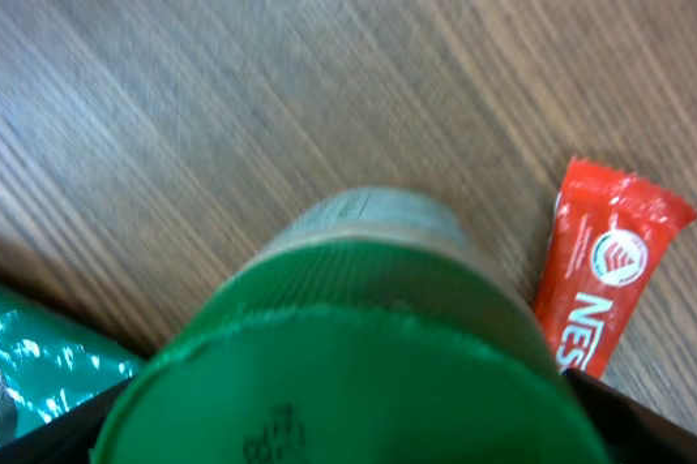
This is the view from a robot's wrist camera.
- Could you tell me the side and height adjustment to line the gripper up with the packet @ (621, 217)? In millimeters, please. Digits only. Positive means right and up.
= +71, +27
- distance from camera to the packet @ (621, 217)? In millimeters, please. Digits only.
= 116
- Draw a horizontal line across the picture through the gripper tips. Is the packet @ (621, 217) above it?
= yes
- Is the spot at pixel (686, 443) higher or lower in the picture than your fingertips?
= lower
